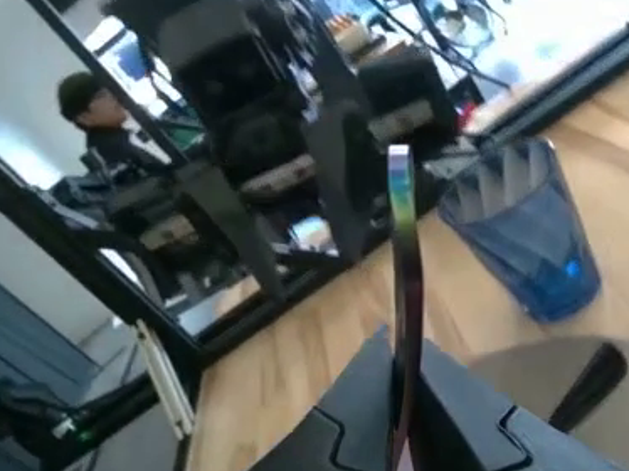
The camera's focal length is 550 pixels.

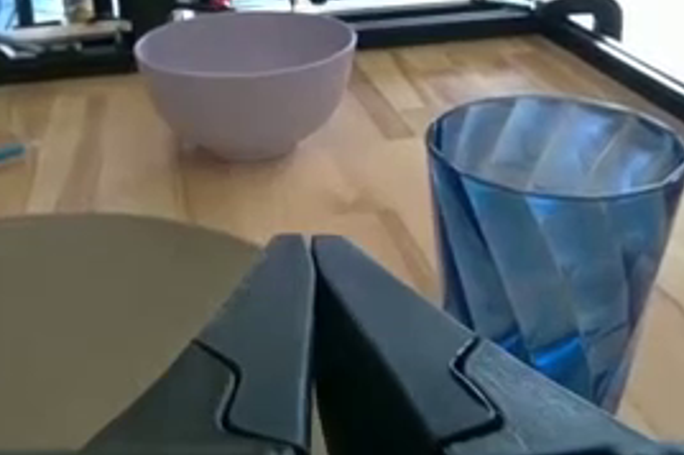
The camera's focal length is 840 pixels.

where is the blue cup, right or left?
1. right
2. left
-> 1
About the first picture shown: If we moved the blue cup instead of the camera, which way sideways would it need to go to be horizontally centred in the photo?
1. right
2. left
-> 2
